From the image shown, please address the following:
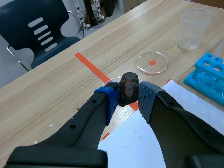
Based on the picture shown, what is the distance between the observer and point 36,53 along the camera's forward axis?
96.8 cm

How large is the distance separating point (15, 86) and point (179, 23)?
2.043ft

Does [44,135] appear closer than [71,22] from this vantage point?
Yes

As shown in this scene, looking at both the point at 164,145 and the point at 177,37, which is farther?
the point at 177,37

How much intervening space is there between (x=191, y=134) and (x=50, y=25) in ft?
3.489

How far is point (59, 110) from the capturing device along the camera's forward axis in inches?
14.59

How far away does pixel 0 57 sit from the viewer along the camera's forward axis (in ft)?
2.938

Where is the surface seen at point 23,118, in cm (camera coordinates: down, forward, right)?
(8.9, 37.6, -24.8)

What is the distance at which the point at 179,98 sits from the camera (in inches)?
13.08

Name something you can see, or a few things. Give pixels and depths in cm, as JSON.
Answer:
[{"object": "dark brown mineral", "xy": [128, 83], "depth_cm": 13.1}]

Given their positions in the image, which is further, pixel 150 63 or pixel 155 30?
pixel 155 30

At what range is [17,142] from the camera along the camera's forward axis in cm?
33.7

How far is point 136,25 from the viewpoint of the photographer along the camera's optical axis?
21.51 inches

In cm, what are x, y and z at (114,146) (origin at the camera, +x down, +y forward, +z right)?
(12.9, 29.2, 0.4)

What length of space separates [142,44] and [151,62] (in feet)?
0.299

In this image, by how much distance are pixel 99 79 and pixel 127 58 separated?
0.379 feet

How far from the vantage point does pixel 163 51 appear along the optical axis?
1.430 feet

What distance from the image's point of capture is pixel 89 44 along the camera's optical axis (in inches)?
20.55
